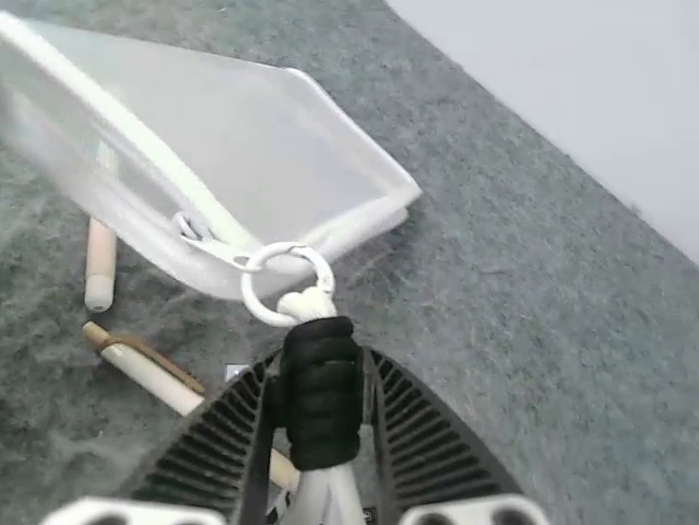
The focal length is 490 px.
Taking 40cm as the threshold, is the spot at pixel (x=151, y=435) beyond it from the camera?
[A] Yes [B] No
B
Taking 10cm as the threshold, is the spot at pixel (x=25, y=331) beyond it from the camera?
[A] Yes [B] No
A
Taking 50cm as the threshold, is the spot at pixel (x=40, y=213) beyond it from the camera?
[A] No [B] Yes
A
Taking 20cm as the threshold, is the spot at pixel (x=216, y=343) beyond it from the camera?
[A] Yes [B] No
A
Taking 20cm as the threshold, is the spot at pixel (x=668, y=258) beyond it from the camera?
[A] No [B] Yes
B
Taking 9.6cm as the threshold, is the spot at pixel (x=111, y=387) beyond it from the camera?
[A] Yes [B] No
A
